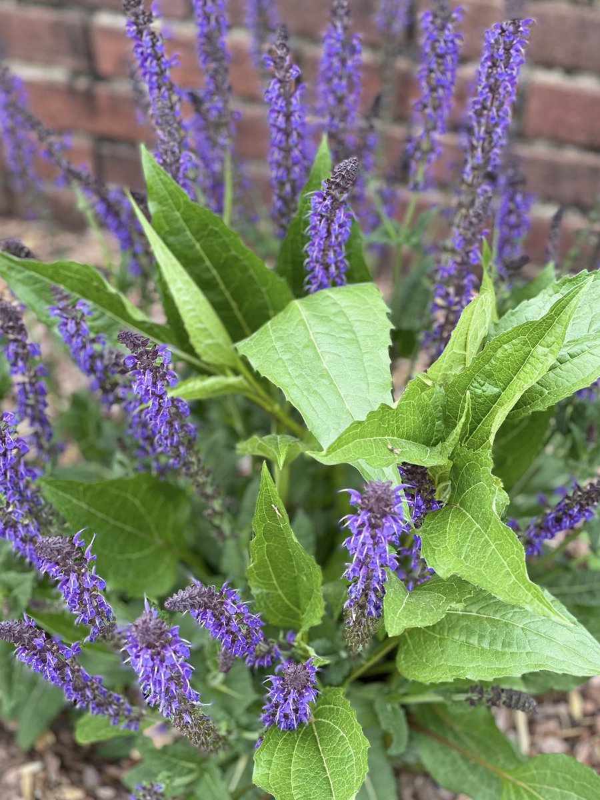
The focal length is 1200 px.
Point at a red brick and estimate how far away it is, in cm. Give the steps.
Pixel: (184, 48)
Opposite edges: (93, 45), (256, 72)
Span in pixels = sqrt((256 - 93)^2 + (72 - 45)^2) = 165 px
Real span ≈ 16.4 cm
Distance = focal length * real span / span in pixels = 1200 * 16.4 / 165 = 119.3 cm
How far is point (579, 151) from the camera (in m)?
1.159
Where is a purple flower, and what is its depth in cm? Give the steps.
Pixel: (285, 132)
Opposite edges: (283, 25), (284, 235)
Span in pixels = sqrt((284 - 283)^2 + (235 - 25)^2) = 210 px
Real span ≈ 13.2 cm
Distance = focal length * real span / span in pixels = 1200 * 13.2 / 210 = 75.4 cm
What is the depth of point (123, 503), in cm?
76.5
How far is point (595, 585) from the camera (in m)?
0.792
